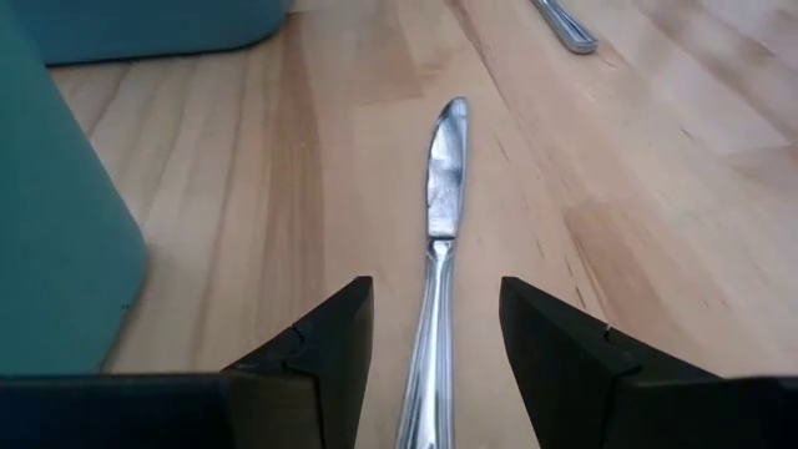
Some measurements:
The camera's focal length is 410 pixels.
Between the silver knife at [428, 423] and the teal bin at [72, 257], the closer to the fingers is the silver knife.
In the gripper's forward direction, the gap from the tips to the blade at [450, 139] measures 12.2 cm.
The up/down move of the end effector in its own frame that lines it up with the blade at [450, 139] is 2.7 cm up.
To line up with the blade at [450, 139], the gripper must shift right.
